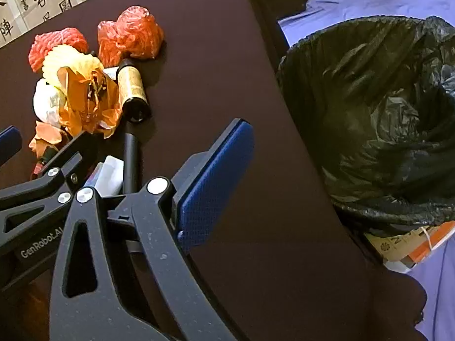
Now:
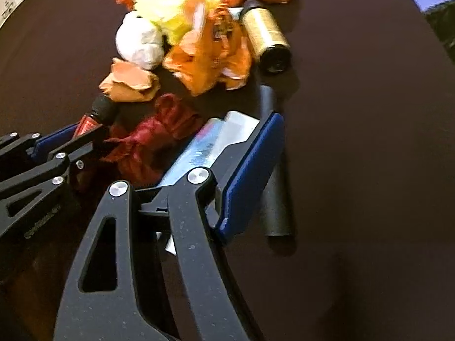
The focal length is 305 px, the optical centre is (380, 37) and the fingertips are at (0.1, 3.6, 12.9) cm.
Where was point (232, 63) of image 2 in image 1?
[105, 116]
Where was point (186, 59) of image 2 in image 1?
[67, 117]
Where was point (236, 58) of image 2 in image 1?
[110, 112]
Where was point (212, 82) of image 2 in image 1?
[93, 133]
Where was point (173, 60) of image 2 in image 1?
[62, 118]
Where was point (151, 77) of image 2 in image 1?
[61, 133]
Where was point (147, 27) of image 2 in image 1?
[53, 92]
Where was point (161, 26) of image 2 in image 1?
[62, 90]
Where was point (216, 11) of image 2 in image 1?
[91, 73]
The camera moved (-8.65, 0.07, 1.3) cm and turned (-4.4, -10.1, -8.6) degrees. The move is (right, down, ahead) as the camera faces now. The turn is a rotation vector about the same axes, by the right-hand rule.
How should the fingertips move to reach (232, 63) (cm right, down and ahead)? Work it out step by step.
Match in image 1: (105, 116)
Lens distortion: too large to triangulate
Depth ≈ 17.3 cm
Right of the camera ≈ -9.2 cm
Down from the camera ≈ 1.6 cm
Offset = (right, down, depth) - fingertips = (-9.2, 1.6, 17.3) - (0.1, 3.6, 12.9) = (-9.3, -2.0, 4.4) cm
Between the fingers? no
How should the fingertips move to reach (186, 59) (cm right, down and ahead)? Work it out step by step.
Match in image 1: (67, 117)
Lens distortion: too large to triangulate
Depth ≈ 14.3 cm
Right of the camera ≈ -10.7 cm
Down from the camera ≈ 1.2 cm
Offset = (right, down, depth) - fingertips = (-10.7, 1.2, 14.3) - (0.1, 3.6, 12.9) = (-10.8, -2.4, 1.4) cm
Between the fingers? no
